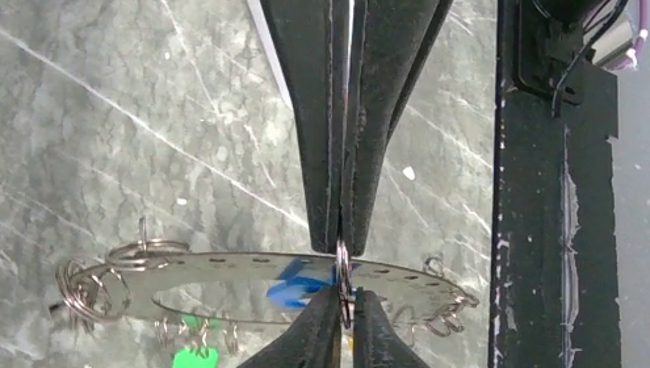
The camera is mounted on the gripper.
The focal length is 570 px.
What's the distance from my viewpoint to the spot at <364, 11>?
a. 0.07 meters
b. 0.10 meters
b
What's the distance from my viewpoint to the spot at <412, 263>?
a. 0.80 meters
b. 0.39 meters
b
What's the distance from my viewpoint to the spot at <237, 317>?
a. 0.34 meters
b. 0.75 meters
a
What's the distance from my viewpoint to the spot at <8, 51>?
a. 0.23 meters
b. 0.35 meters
b
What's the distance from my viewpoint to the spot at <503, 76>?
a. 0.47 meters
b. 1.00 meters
a
